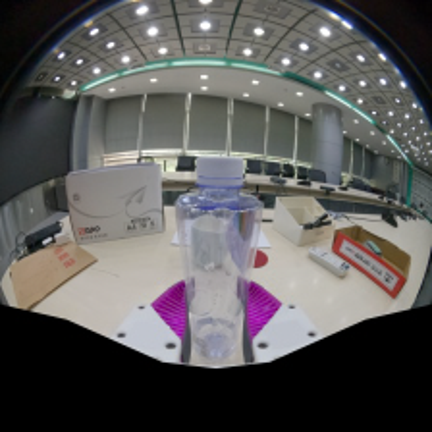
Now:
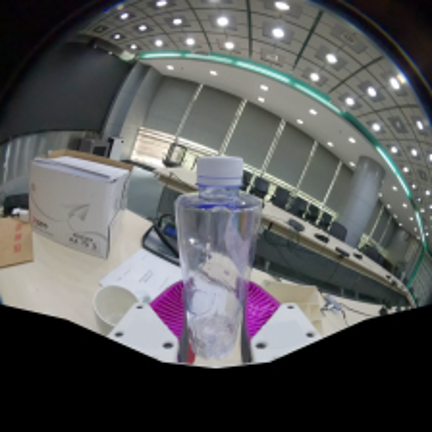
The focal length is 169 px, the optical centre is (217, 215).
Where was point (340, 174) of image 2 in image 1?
[300, 128]
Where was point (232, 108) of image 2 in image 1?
[180, 106]
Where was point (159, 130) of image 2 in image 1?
[121, 151]
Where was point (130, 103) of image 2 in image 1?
[86, 136]
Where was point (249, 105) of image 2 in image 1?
[195, 97]
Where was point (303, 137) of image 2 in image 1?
[254, 107]
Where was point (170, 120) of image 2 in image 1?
[128, 138]
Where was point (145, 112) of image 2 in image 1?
[103, 140]
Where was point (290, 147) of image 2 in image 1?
[245, 121]
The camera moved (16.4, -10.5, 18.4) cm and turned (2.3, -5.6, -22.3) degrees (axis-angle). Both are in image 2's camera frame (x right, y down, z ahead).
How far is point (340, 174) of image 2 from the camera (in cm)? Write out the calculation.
Same point in image 1: (300, 128)
Lens distortion: too large to triangulate
Estimated depth ≈ 475.1 cm
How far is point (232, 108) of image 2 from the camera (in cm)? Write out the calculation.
Same point in image 1: (180, 106)
Lens distortion: too large to triangulate
Estimated depth ≈ 427.8 cm
